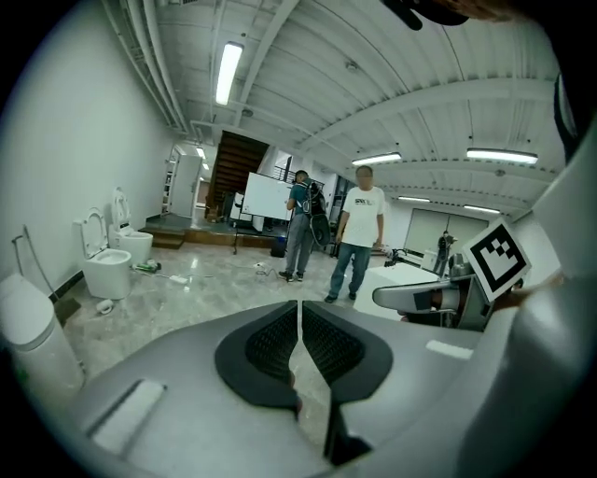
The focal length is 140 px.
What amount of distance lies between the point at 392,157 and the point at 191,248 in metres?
4.28

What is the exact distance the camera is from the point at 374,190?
5.117ft

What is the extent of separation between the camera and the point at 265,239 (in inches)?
136.11

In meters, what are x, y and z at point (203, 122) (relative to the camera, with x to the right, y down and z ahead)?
(-2.006, -2.317, 2.090)

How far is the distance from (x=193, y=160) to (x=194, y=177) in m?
0.59

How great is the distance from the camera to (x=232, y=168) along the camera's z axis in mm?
3923

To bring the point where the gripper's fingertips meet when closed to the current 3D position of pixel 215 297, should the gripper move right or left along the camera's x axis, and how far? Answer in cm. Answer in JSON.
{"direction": "left", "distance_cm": 92.1}

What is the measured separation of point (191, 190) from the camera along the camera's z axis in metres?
3.68

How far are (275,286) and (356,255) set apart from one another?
1170 mm

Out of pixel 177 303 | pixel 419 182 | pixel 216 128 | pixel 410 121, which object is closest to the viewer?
pixel 177 303

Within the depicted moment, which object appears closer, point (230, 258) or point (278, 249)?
point (230, 258)

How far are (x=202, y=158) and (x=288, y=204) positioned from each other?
4053 mm

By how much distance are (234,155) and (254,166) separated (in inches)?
26.90

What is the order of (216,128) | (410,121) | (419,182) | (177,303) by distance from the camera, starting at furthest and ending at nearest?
(419,182)
(216,128)
(410,121)
(177,303)

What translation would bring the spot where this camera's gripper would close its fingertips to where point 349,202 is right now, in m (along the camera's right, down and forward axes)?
(0.608, -0.463, 1.588)

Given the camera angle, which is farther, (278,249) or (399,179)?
(399,179)

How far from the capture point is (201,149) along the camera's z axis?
3566 millimetres

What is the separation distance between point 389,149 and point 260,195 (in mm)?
3011

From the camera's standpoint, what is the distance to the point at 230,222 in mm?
3848

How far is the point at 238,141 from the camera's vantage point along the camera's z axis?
309.7 centimetres

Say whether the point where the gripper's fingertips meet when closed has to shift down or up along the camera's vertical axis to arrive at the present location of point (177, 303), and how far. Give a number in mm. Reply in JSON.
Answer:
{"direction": "down", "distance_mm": 613}

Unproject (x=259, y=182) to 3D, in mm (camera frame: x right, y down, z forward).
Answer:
(-863, -1098, 2798)

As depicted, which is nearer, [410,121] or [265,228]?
[410,121]

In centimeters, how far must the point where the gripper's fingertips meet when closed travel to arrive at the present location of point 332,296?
182.8

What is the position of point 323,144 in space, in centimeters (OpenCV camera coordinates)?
(56.4, -225.8, 313.3)

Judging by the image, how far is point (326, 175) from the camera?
19.538 ft

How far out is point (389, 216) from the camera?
5.66m
